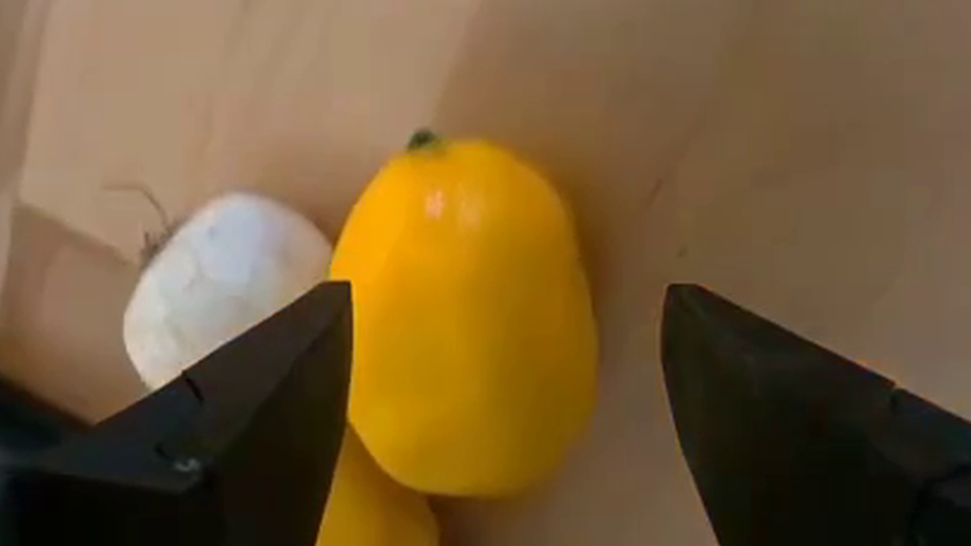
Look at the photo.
[request] Is pulling the yellow lemon @ [464, 318] to the left in the photo a way to move it away from the garlic bulb @ [225, 287]?
[reply] no
[request] Tapping the yellow lemon @ [464, 318] on its right side as the camera sees it: will that move the yellow lemon @ [464, 318] away from the garlic bulb @ [225, 287]?
[reply] no
